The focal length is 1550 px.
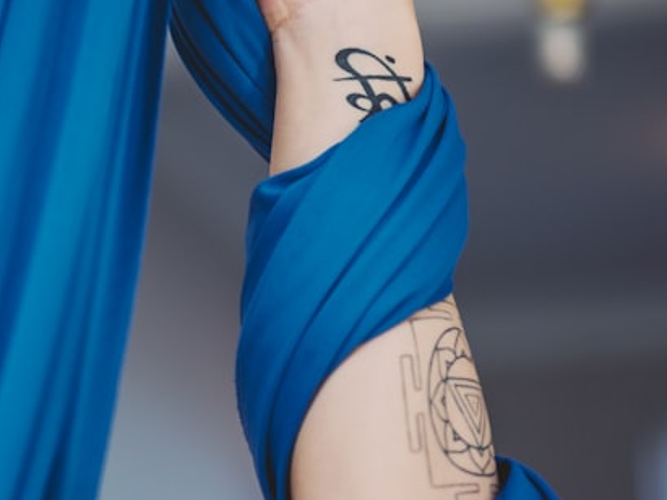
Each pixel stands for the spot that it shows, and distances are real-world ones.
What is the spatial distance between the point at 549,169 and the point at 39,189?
3.96m

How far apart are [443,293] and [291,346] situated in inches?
3.7

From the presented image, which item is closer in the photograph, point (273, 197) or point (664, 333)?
point (273, 197)

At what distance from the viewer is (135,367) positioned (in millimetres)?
3745

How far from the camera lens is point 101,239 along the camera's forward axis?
2.63 feet

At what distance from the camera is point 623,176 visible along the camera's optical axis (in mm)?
4745

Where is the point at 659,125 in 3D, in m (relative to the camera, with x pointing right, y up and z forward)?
(0.88, 0.34, 4.36)

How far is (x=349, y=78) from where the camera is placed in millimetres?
853

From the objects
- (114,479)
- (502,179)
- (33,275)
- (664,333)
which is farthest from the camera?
(664,333)

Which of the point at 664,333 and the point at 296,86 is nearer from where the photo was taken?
the point at 296,86

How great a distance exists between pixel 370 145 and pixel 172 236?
3.48m

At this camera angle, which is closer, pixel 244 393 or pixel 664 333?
pixel 244 393

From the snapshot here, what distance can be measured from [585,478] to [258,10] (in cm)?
534

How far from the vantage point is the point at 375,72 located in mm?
857

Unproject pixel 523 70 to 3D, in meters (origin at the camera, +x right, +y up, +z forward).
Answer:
(0.46, 0.44, 3.89)

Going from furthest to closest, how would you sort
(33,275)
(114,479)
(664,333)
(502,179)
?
(664,333), (502,179), (114,479), (33,275)

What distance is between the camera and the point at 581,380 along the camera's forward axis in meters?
6.16

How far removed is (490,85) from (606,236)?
1518mm

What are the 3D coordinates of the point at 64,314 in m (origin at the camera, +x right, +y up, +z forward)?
(-0.14, -0.03, 0.78)

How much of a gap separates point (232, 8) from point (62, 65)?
0.38ft

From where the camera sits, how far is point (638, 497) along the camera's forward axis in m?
5.95

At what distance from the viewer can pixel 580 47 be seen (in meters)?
2.24

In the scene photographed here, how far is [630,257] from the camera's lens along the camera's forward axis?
5620 mm
